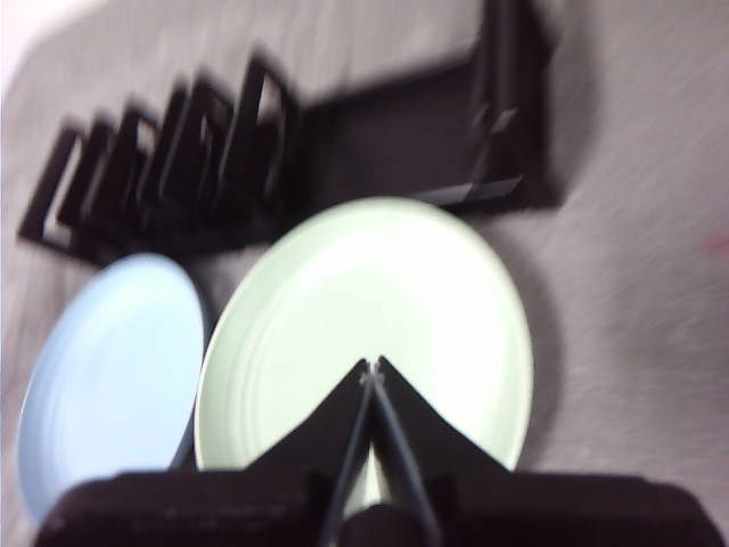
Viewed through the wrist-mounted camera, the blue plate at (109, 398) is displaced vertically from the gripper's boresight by 6.3 inches down.
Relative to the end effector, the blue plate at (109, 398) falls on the left.
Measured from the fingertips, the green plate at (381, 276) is 7.0 inches away.
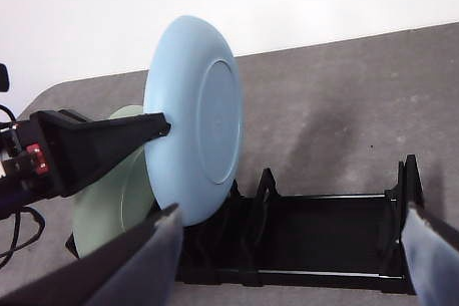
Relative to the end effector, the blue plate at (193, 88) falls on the left.
